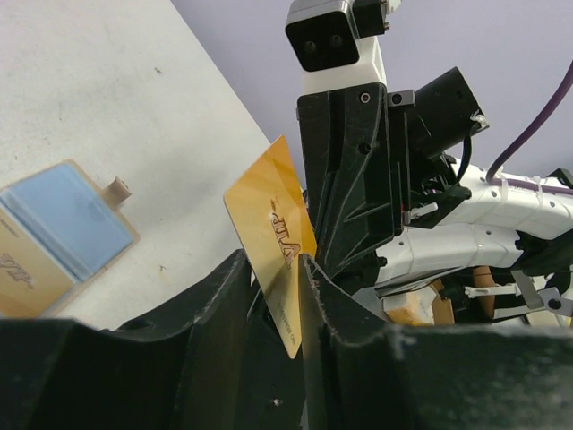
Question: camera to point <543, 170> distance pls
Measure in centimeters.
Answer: approx. 68.5 cm

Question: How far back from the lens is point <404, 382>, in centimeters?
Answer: approx. 3.0 cm

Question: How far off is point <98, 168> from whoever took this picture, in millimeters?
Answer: approx. 366 mm

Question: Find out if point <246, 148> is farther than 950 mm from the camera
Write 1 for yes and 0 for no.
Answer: 0

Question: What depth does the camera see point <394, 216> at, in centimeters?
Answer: approx. 23.1 cm

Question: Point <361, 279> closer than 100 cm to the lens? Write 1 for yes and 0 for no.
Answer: 1

